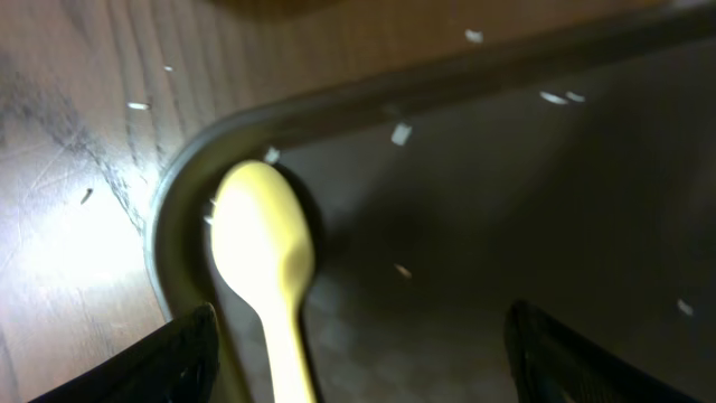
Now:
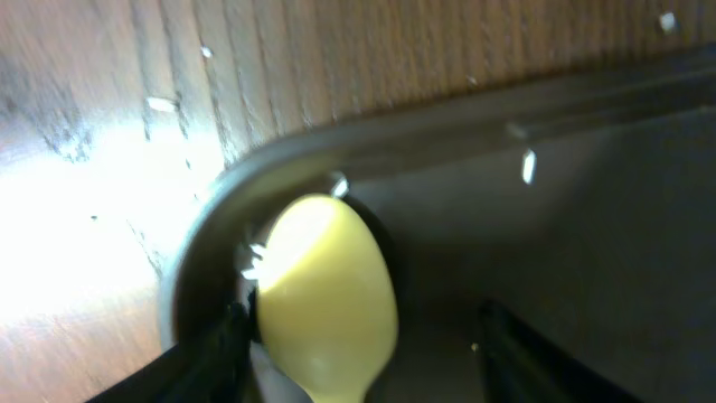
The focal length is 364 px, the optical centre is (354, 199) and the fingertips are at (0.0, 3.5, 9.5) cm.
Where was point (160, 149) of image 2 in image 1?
[138, 138]
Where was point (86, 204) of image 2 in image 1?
[84, 180]
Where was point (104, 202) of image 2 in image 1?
[97, 178]
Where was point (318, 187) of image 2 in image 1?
[254, 156]
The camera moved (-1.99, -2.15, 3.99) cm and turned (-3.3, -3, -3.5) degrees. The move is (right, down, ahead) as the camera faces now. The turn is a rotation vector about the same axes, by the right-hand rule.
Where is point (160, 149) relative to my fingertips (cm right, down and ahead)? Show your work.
Match in image 1: (138, 138)
Lens distortion: small
Corrected for the turn = (138, 138) rotated by (3.3, 3, 3.5) degrees = (165, 106)
Parallax in y = 106 − 149 = -43 px
Pixels from centre = 106 − 199 = -93 px
Depth = (focal length × move down − pixels from centre × move ahead) ÷ parallax = (364 × (-2.15) − (-93) × 3.99) ÷ (-43) = (-782.6 − (-371.07)) ÷ (-43) = -411.53 ÷ (-43) = 9.6 cm
Right of the camera = (x − centre x) × depth ÷ focal length = (160 − 354) × 9.6 ÷ 364 = -5.1 cm
Down from the camera = (y − centre y) × depth ÷ focal length = (149 − 199) × 9.6 ÷ 364 = -1.3 cm
From the fingertips = (right, down, depth) − fingertips = (-5.1, -1.3, 9.6) − (0.0, 3.5, 9.5) = (-5.1, -4.8, 0.1) cm
Would closing now pinch that exact spot? no
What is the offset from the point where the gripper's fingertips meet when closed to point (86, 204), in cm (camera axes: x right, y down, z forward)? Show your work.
Match in image 1: (84, 180)
Lens distortion: small
Corrected for the turn = (84, 180) rotated by (3.3, 3, 3.5) degrees = (113, 145)
Parallax in y = 145 − 204 = -59 px
Pixels from centre = 145 − 199 = -54 px
Depth = (focal length × move down − pixels from centre × move ahead) ÷ parallax = (364 × (-2.15) − (-54) × 3.99) ÷ (-59) = (-782.6 − (-215.46)) ÷ (-59) = -567.14 ÷ (-59) = 9.6 cm
Right of the camera = (x − centre x) × depth ÷ focal length = (86 − 354) × 9.6 ÷ 364 = -7.1 cm
Down from the camera = (y − centre y) × depth ÷ focal length = (204 − 199) × 9.6 ÷ 364 = 0.1 cm
From the fingertips = (right, down, depth) − fingertips = (-7.1, 0.1, 9.6) − (0.0, 3.5, 9.5) = (-7.1, -3.4, 0.1) cm
Would closing now pinch that exact spot? no
